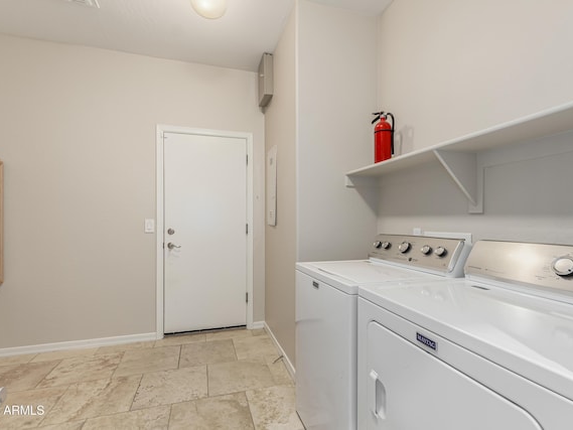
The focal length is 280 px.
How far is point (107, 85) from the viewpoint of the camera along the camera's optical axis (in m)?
2.67

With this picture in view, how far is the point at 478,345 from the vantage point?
585mm

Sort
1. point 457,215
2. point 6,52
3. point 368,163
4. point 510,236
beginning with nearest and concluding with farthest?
point 510,236 → point 457,215 → point 368,163 → point 6,52

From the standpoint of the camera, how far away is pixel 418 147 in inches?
68.3

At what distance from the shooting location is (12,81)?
97.6 inches

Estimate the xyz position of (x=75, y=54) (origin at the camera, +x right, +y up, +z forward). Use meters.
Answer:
(-1.89, 1.44, 2.60)

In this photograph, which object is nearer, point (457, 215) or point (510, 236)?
point (510, 236)

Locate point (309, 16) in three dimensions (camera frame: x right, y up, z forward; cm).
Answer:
(16, 138, 197)

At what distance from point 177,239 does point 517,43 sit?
2802mm

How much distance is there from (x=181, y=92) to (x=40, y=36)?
1.16m

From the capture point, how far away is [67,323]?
258 centimetres

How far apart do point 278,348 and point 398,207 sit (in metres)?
1.56

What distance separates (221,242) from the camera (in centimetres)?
295

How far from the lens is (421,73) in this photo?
5.60ft

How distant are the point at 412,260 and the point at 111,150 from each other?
2.72m

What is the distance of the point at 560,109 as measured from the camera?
0.80 m

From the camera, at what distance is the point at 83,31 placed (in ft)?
7.92

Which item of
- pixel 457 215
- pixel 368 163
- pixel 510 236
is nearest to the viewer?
pixel 510 236

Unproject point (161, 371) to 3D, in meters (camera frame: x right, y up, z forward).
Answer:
(-0.94, -1.18, 2.16)

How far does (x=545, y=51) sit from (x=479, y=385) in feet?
4.09

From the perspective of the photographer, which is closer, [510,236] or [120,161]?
[510,236]

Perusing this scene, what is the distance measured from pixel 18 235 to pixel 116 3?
2.04 m

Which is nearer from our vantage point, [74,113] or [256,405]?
[256,405]
